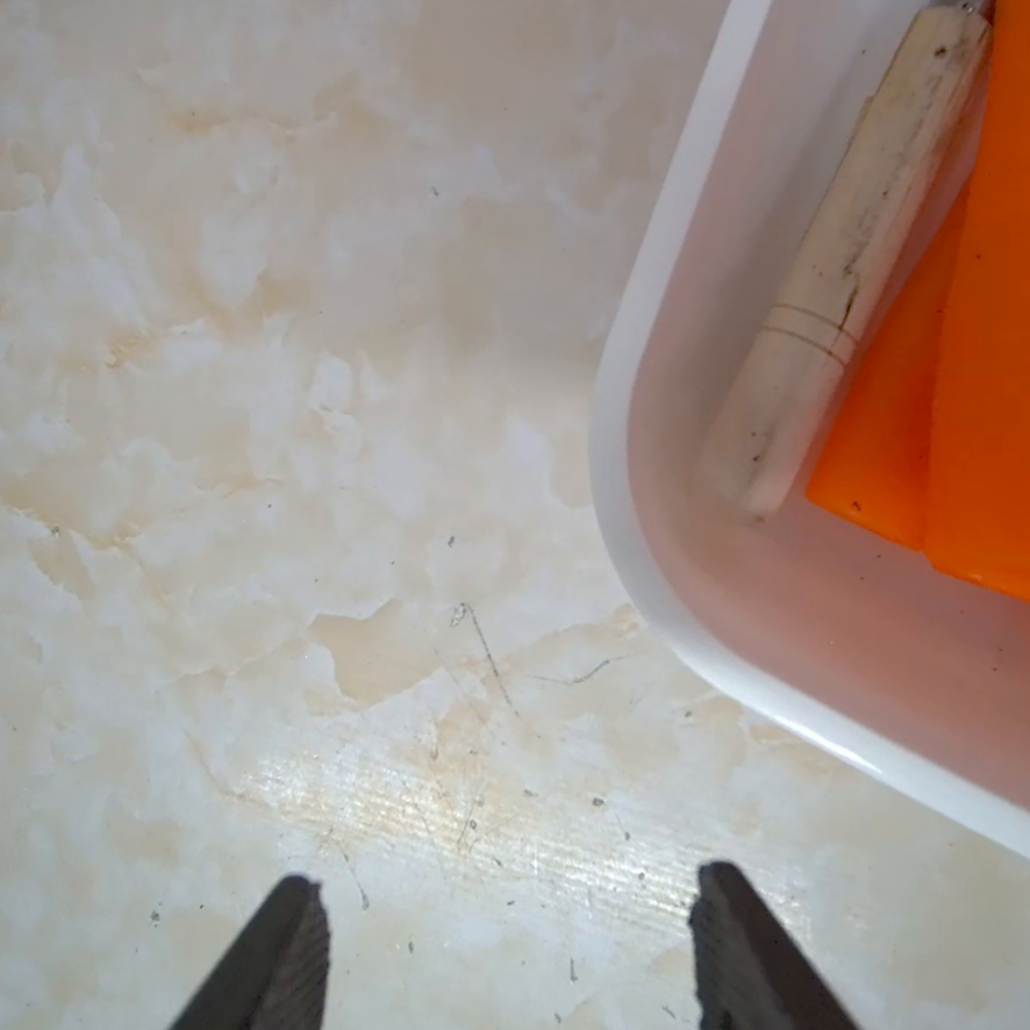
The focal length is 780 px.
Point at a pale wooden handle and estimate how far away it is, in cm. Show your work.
Location: (843, 263)
Opposite edges: (805, 238), (887, 277)
Size in pixels = sqrt((887 - 805)^2 + (277 - 238)^2) = 91 px
Real size: about 2.1 cm
Depth = focal length * real size / size in pixels = 780 * 2.1 / 91 = 18.0 cm
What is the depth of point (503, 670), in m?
0.237
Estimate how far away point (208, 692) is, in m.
0.257
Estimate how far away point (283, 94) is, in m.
0.254
